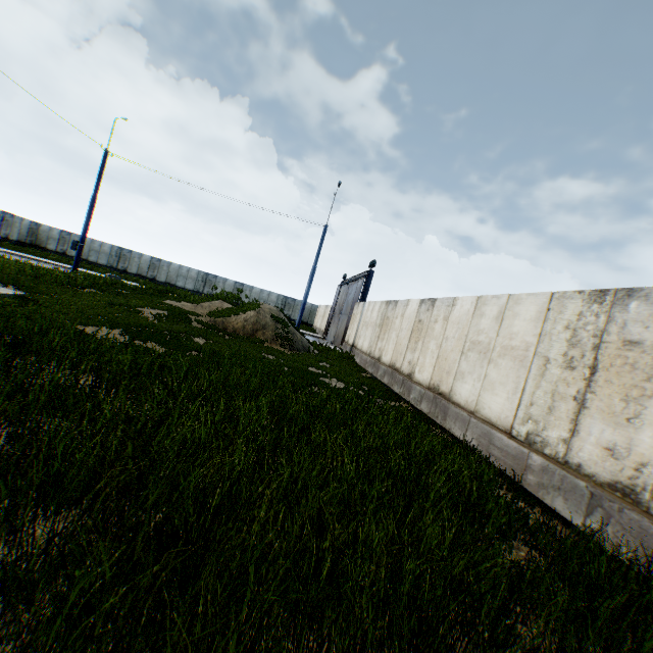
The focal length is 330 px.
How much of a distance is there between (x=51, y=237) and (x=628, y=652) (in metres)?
55.0

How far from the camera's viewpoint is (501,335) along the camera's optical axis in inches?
295

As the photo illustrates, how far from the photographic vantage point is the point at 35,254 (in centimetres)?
3053

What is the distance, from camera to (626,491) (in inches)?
169

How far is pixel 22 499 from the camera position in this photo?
2154mm

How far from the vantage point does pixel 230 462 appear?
3.29 meters

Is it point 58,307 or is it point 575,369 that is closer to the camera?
point 575,369

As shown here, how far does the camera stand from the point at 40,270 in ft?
42.1

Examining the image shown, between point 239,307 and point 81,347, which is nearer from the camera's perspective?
point 81,347

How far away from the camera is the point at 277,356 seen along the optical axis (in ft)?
41.9

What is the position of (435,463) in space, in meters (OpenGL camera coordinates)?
(1.83, -2.31, -5.50)

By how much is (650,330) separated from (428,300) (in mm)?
7363

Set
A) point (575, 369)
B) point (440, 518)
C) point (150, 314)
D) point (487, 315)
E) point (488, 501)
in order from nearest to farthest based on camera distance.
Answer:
point (440, 518) < point (488, 501) < point (575, 369) < point (487, 315) < point (150, 314)

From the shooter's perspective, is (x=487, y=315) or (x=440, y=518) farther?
(x=487, y=315)

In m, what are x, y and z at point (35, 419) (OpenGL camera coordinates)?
(-2.86, -0.92, -3.21)

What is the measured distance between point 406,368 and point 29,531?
10974mm

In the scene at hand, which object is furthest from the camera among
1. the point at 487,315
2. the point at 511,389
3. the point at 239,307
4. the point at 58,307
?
the point at 239,307

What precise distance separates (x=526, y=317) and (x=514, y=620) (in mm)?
5855

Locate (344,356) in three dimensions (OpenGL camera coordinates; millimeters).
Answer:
(1008, -1700, -18438)

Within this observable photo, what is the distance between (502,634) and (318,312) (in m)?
41.1

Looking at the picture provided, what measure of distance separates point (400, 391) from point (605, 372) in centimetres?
721

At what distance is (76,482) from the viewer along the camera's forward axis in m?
2.41

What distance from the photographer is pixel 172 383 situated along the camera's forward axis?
5551mm
